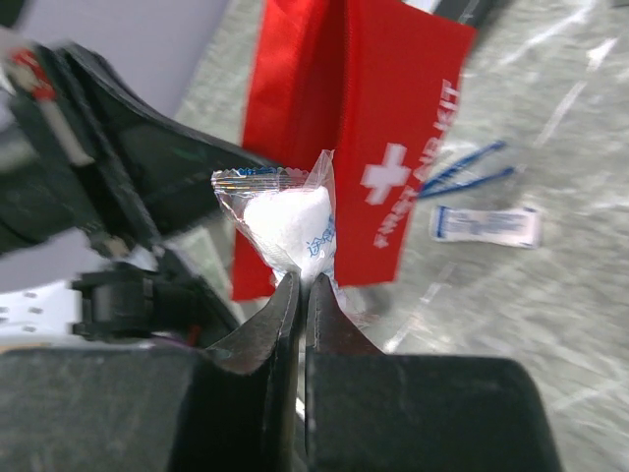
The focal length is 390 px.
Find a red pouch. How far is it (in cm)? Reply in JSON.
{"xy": [357, 76], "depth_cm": 18.1}
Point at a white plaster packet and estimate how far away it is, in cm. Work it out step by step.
Pixel: (516, 226)
Edge pixels: (429, 225), (541, 228)
Apparent size = sqrt((541 - 429)^2 + (228 - 225)^2) = 112 px
True size: about 9.1 cm
Depth = focal length * true size / apparent size = 390 * 9.1 / 112 = 31.7 cm
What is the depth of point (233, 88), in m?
0.556
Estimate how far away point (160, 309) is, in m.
0.467
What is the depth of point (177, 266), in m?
0.558
